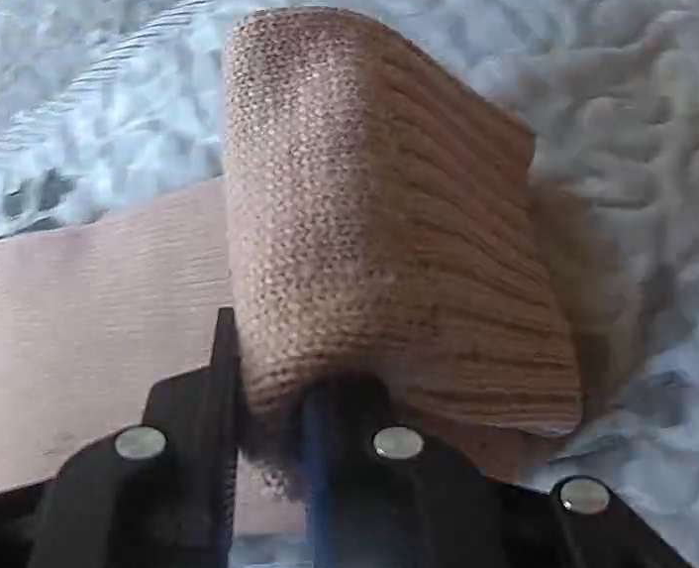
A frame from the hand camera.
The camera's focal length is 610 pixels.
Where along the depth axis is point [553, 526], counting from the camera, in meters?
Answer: 0.072m
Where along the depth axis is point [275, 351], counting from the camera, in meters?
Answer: 0.098m
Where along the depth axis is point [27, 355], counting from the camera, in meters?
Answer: 0.251m
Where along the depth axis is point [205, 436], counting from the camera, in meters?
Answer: 0.082m
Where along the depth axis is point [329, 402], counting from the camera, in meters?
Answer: 0.091m
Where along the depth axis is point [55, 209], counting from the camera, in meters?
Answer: 0.265m
